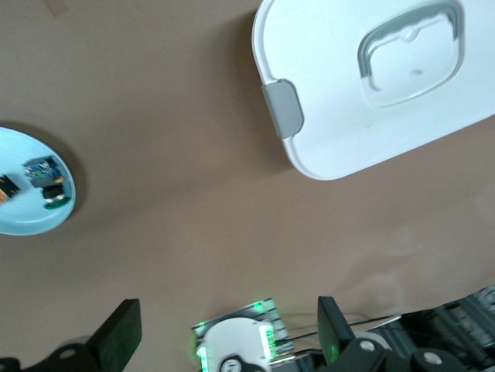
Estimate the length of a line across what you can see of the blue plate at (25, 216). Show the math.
Actual span ≈ 9.1 cm
Edges: (13, 181), (73, 181)
Apparent span = 73 − 13 = 60 px
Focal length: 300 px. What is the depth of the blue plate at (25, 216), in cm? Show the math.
Distance from the camera = focal length × actual span ÷ apparent span = 300 × 9.1 ÷ 60 = 45.5 cm
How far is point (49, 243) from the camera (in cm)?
53.1
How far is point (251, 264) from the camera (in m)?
0.627
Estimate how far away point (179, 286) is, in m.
0.623
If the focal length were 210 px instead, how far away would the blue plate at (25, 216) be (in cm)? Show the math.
Distance from the camera = focal length × actual span ÷ apparent span = 210 × 9.1 ÷ 60 = 31.9 cm
